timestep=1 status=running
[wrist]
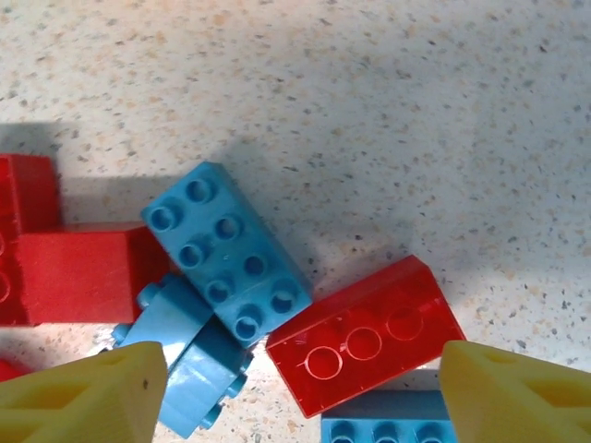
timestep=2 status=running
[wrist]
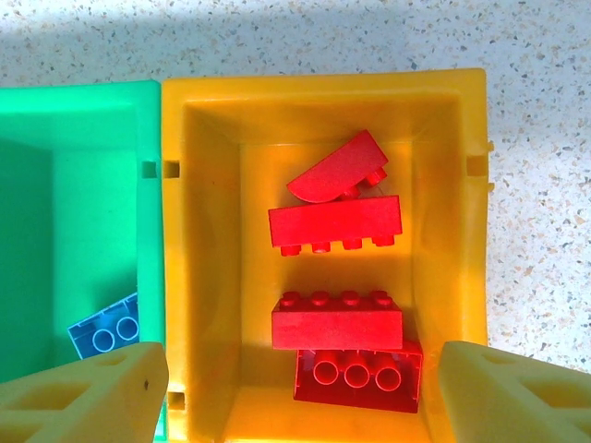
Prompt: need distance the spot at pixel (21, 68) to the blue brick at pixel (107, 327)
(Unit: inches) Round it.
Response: 7in or so.

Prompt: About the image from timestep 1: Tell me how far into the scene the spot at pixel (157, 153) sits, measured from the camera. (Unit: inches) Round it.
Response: The spot at pixel (157, 153) sits about 6in away.

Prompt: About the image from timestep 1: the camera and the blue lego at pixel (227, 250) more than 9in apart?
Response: no

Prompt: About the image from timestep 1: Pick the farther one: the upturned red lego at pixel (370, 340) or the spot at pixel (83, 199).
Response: I think the spot at pixel (83, 199).

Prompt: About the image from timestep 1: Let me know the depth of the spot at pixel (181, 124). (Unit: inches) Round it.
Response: Roughly 6in.

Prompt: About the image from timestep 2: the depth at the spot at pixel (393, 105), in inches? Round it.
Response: Around 5in.

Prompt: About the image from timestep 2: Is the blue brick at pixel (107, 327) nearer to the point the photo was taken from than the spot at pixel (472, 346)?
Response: no

